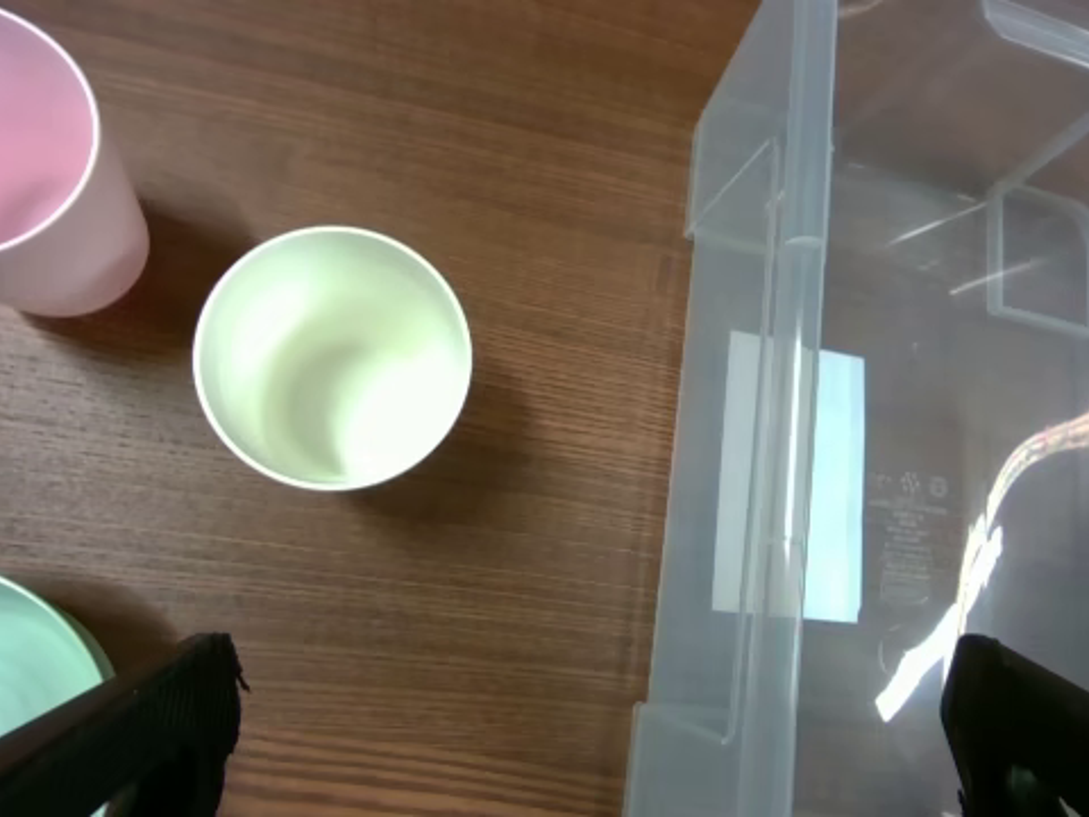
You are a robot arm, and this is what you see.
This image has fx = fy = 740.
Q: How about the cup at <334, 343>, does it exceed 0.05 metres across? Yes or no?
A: yes
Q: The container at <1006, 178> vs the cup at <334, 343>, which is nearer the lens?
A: the cup
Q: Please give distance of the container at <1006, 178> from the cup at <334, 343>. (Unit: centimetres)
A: 33.5 centimetres
